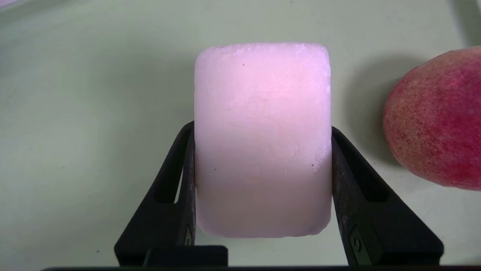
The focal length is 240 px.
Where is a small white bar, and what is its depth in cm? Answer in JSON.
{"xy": [262, 94], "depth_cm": 10.6}
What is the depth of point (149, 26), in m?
0.170
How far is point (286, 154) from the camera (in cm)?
10.7
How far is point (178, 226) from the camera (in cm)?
7.6
